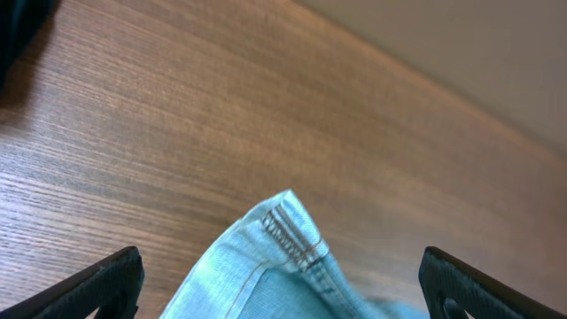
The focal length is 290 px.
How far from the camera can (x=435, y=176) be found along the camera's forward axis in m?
0.28

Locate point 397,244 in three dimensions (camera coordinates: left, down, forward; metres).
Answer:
(-0.093, 0.069, 0.234)

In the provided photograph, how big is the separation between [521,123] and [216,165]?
399 millimetres

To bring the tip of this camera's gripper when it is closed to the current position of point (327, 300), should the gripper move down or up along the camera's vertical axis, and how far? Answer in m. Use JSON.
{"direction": "down", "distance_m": 0.062}

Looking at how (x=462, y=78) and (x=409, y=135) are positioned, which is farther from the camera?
(x=462, y=78)

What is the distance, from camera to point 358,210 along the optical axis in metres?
0.23

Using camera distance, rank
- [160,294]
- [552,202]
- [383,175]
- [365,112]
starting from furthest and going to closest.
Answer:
[552,202]
[365,112]
[383,175]
[160,294]

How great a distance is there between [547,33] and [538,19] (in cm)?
2.0

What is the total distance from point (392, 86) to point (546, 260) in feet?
0.81

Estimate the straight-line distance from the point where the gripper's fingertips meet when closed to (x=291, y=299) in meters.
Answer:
0.11

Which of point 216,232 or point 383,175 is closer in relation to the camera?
point 216,232

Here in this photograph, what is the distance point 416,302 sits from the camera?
22.2 cm

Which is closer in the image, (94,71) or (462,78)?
(94,71)

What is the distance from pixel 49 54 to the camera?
0.603ft

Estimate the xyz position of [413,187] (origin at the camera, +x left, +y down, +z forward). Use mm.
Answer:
(-119, 25, 264)

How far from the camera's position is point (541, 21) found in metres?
0.25

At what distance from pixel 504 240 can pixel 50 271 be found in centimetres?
37.0

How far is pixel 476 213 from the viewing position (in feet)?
0.94

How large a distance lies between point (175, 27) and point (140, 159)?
115 mm

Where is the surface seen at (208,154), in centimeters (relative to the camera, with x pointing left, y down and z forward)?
(5.2, -0.4, 20.1)

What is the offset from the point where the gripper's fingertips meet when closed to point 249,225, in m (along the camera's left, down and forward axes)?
(0.022, 0.009, 0.094)

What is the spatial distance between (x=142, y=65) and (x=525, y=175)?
1.395 feet

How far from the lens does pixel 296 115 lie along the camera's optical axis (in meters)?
0.24

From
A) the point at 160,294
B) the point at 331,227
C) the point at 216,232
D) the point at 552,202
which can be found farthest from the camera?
the point at 552,202

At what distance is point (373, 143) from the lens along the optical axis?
26.4cm

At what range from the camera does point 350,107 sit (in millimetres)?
270

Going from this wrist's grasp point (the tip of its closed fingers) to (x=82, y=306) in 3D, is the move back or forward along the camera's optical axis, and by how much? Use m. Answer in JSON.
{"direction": "back", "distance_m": 0.027}
